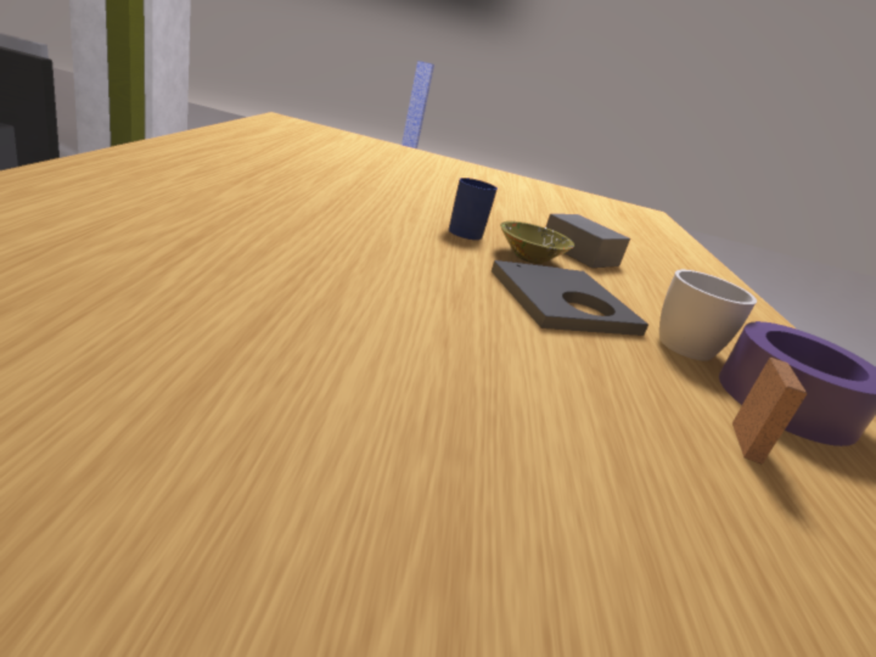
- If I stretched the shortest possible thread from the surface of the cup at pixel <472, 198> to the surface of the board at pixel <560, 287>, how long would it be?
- 0.097 m
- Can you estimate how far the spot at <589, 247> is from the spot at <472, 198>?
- 0.158 m
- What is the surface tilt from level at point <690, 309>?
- 87 degrees
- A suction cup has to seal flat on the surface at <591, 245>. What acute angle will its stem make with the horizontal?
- 0 degrees
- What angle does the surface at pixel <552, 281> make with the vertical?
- 90 degrees
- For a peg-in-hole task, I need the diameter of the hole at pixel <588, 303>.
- 0.053 m
